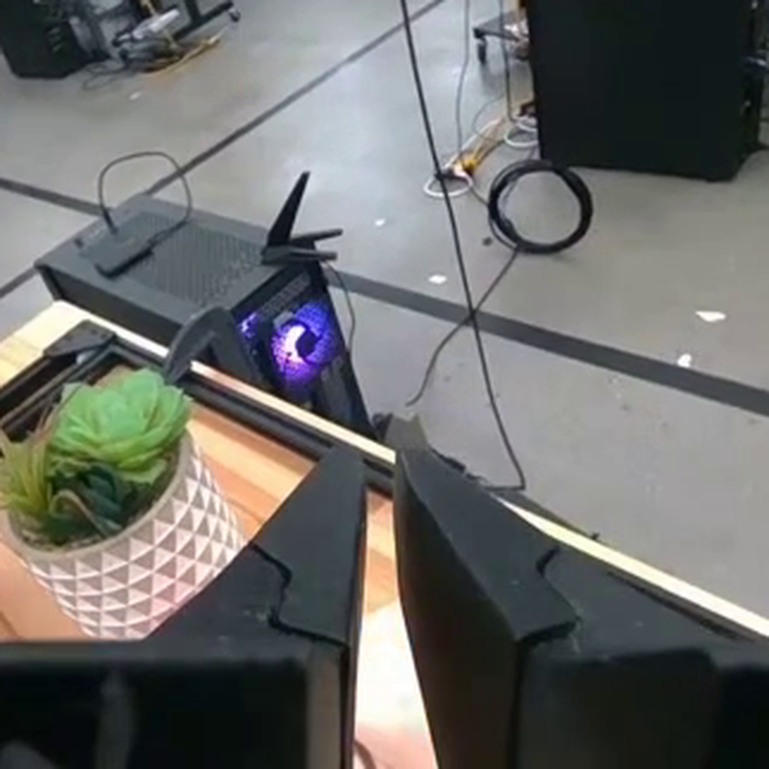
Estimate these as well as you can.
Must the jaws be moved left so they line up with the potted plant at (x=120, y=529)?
yep
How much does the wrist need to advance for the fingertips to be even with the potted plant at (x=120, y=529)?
about 11.5 in
